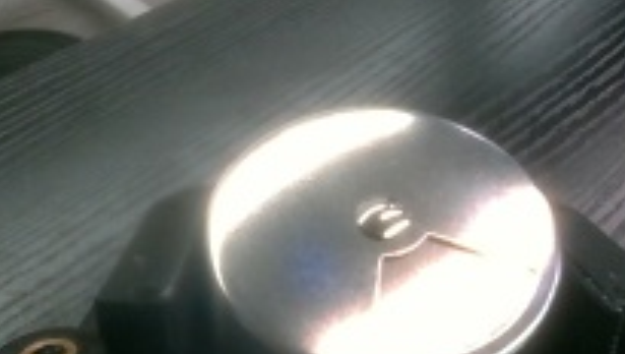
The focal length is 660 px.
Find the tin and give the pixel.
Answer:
[379, 251]

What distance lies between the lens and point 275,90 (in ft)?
0.731

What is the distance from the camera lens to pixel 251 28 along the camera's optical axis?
0.806 ft

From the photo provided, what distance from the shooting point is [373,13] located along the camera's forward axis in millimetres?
255

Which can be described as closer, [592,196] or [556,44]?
[592,196]

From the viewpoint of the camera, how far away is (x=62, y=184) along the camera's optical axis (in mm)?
191

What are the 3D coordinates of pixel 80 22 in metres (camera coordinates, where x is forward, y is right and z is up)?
(1.756, -0.613, 0.405)

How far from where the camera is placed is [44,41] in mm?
963

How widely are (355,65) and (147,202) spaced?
90mm

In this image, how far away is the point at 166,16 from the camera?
0.248 meters

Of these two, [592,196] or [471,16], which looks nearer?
[592,196]

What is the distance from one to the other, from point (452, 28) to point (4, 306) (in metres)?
0.179

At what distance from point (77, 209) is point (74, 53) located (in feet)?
0.238

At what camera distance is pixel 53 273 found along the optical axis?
0.558 feet

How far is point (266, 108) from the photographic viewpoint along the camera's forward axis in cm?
21.7

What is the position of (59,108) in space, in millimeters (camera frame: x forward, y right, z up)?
(212, -82, 22)

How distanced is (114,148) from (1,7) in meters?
1.826
